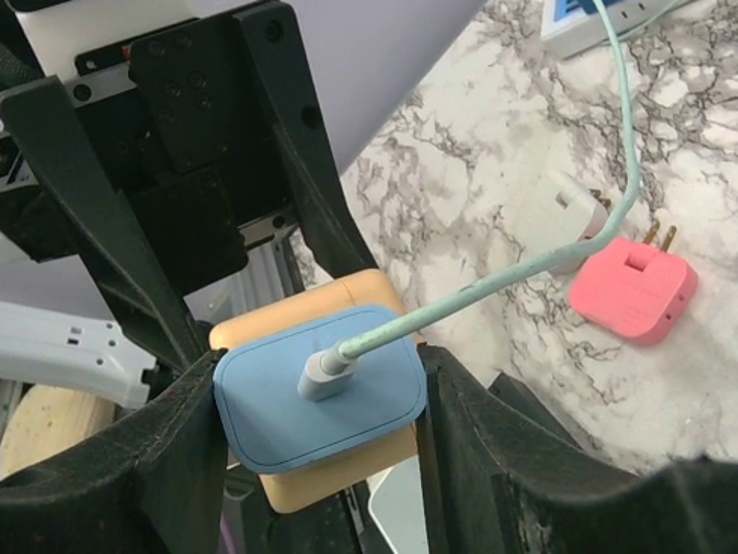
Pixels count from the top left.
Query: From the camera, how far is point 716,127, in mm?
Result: About 376 millimeters from the camera.
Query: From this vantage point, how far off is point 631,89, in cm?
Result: Looks like 44.0 centimeters.
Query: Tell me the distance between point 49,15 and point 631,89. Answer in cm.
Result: Best guess: 39.2 centimeters.
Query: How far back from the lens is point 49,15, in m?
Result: I'd say 0.196 meters.
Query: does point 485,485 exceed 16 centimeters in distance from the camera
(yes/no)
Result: no
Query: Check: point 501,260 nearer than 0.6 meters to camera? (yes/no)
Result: yes
